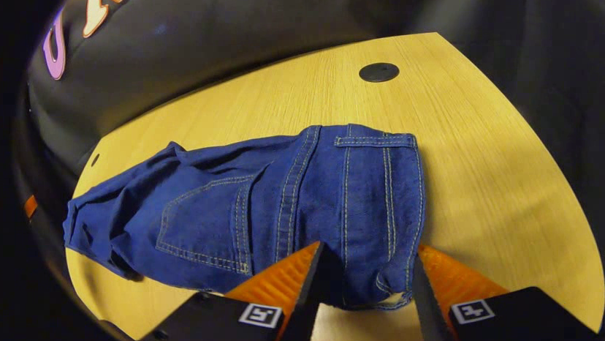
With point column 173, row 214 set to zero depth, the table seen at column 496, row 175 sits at -0.057 metres.
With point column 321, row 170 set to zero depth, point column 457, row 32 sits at 0.127 metres.
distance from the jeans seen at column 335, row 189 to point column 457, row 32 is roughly 0.425 metres
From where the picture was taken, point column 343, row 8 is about 0.299 metres away.
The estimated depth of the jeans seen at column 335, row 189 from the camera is 0.155 metres.
